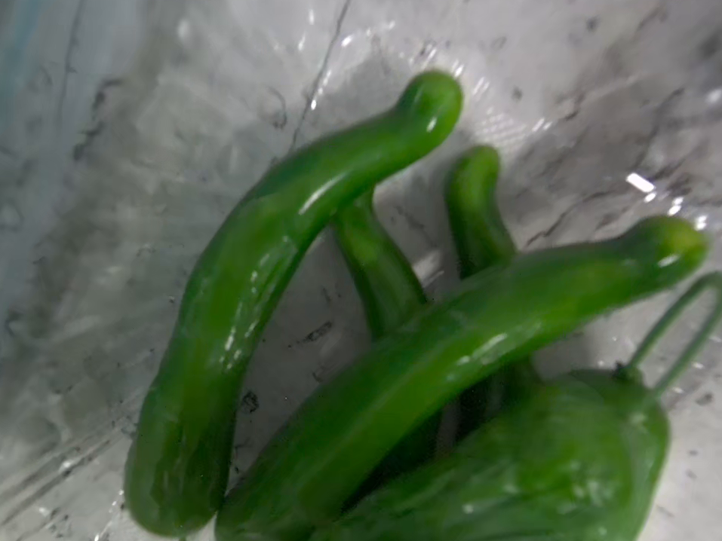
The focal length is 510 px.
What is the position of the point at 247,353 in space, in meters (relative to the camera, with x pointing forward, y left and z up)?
(0.091, 0.021, -0.014)

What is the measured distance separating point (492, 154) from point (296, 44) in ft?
0.13

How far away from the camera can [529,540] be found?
0.285 feet

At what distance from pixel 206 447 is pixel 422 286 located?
0.05 meters

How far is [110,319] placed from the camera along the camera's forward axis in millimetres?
103

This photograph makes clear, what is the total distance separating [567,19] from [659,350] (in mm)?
62

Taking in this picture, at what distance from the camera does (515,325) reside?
86 mm

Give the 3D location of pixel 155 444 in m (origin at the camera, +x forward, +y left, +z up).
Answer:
(0.088, 0.039, -0.031)

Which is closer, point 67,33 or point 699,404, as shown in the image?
point 67,33

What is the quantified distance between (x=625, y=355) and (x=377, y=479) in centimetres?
5.7

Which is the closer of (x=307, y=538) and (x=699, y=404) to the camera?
(x=307, y=538)

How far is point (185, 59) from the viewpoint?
9.6cm

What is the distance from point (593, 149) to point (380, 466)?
0.221 ft

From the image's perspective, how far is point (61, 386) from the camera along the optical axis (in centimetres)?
10.5

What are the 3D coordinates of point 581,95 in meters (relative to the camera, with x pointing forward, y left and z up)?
(0.103, -0.038, 0.029)

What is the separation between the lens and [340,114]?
0.10 meters

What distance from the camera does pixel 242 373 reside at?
3.60 inches

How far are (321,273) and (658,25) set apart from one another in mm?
71

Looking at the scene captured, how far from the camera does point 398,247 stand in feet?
0.34

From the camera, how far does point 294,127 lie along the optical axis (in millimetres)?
100
